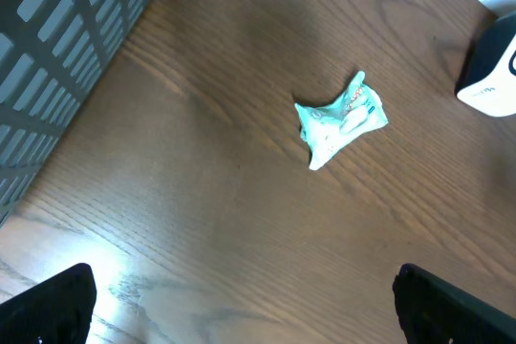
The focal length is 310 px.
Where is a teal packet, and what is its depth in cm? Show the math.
Pixel: (333, 123)
Edges: (301, 138), (379, 99)
Apparent size = sqrt((379 - 301)^2 + (138 - 99)^2) = 87 px
Real size: about 10.5 cm
Distance = focal length * real size / apparent size = 310 * 10.5 / 87 = 37.4 cm
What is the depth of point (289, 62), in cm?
38.3
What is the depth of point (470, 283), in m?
0.446
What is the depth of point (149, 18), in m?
0.344
